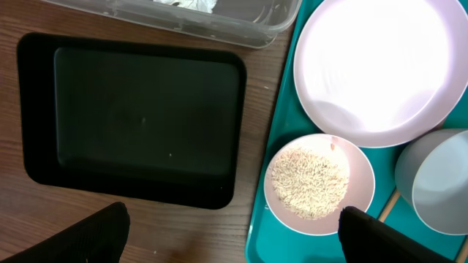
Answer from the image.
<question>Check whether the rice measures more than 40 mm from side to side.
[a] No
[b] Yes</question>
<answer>[b]</answer>
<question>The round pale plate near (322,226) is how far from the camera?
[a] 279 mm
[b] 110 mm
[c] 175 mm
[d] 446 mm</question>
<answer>[a]</answer>
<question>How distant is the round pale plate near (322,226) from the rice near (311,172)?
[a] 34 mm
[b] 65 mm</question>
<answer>[b]</answer>
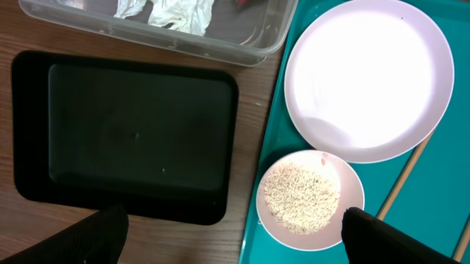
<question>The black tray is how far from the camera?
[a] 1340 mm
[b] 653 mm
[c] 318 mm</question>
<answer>[c]</answer>
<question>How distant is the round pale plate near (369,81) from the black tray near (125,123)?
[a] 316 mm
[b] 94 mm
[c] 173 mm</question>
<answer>[a]</answer>
